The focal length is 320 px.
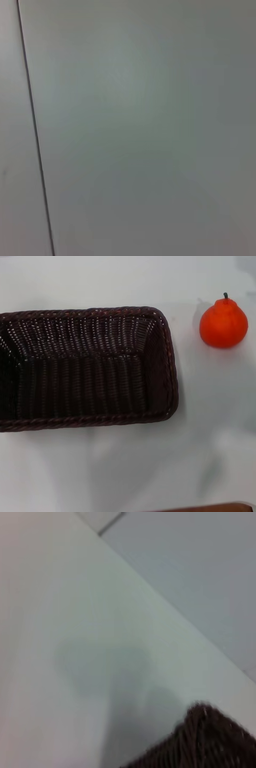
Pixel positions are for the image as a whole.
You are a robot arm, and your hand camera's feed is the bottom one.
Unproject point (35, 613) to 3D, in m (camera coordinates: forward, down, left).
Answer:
(0.303, -0.025, 0.087)

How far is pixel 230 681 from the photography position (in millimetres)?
555

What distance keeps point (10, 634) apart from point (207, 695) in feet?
1.01

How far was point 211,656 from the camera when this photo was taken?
54.3cm

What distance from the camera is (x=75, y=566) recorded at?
1.234 ft

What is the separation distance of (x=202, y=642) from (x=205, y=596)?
9.6 cm

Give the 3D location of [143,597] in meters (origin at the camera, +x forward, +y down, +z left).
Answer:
(0.461, -0.060, -0.022)

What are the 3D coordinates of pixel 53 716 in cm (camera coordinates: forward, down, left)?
(27.4, 6.5, 6.3)

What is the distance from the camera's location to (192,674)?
0.47 meters

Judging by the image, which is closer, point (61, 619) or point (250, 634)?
point (61, 619)

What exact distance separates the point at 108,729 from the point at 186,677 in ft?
0.57

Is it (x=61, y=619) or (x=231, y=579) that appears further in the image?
(x=231, y=579)

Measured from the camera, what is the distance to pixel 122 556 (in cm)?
43.4

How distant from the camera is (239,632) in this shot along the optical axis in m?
0.53

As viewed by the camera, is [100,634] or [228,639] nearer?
[100,634]

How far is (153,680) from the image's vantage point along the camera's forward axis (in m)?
0.40

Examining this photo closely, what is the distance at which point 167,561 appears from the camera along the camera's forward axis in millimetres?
428

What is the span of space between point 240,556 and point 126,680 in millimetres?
210

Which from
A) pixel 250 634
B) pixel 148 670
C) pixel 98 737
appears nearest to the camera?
pixel 98 737

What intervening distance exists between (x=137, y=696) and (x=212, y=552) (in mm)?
201

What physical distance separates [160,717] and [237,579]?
21.0cm

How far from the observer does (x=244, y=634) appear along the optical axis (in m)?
0.53

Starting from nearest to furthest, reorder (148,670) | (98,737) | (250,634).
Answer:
(98,737) < (148,670) < (250,634)
